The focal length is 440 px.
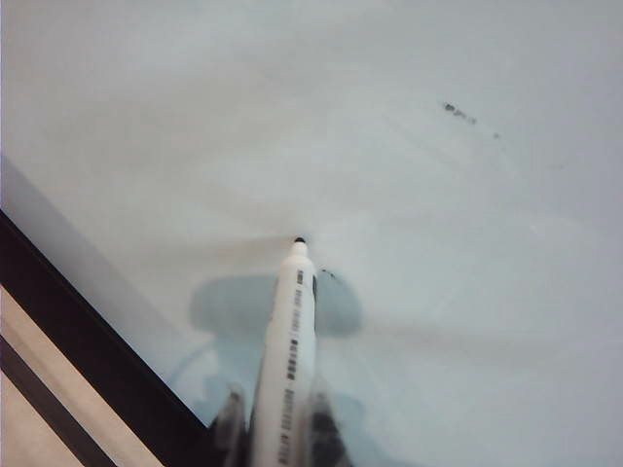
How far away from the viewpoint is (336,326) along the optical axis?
196 millimetres

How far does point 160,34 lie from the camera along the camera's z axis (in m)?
0.199

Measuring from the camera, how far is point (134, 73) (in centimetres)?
20.9

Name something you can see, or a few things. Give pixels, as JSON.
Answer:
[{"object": "board", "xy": [438, 292]}, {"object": "pen", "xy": [288, 360]}]
